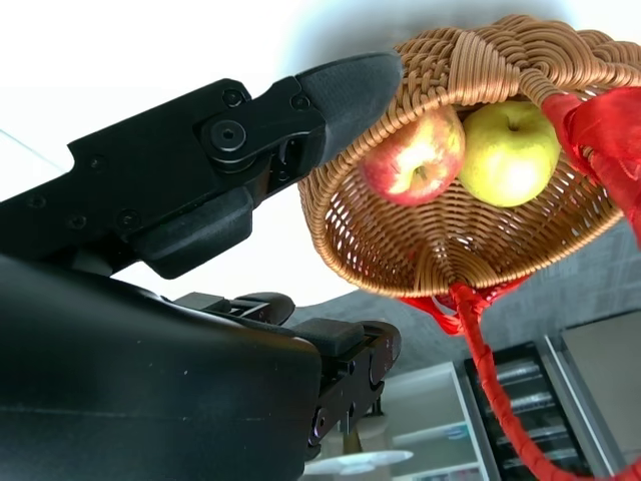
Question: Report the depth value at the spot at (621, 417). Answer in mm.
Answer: 2678 millimetres

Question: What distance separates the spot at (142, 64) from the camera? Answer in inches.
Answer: 8.7 inches

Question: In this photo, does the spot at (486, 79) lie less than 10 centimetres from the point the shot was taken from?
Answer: no

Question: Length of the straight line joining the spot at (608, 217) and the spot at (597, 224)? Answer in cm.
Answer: 0.9 centimetres

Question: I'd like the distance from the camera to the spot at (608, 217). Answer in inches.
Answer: 10.6 inches

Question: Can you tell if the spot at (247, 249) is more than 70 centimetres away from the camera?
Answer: no

